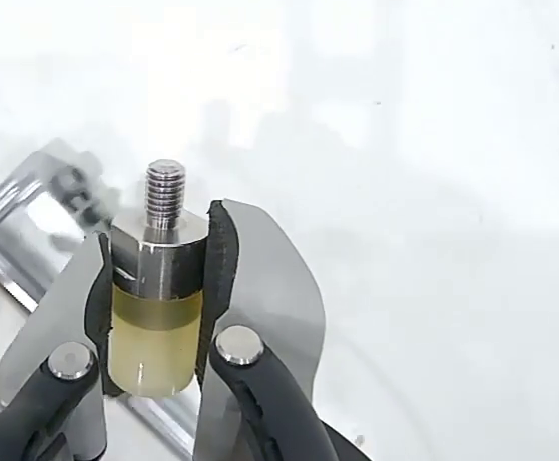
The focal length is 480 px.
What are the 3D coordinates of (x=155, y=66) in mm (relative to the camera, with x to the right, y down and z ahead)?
(-41, -53, 151)

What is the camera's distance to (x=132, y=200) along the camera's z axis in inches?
6.56

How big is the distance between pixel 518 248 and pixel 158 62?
13.4 cm

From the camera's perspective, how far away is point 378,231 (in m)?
0.174

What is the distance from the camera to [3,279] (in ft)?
0.527

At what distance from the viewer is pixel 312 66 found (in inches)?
6.06

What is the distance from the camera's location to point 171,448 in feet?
0.665

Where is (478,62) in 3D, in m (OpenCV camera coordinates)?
(0.057, -0.049, 0.155)

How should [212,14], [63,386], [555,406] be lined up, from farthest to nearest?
[555,406] > [212,14] > [63,386]

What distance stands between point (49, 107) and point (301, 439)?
0.454 ft

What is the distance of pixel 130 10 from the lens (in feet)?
0.476

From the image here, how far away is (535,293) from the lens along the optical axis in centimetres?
18.3

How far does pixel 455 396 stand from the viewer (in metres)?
0.198

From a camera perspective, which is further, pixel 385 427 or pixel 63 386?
pixel 385 427

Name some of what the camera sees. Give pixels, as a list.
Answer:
- small cylinder (151,307)

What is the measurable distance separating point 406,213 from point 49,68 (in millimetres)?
129

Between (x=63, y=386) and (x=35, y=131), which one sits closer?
(x=63, y=386)

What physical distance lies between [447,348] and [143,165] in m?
0.129
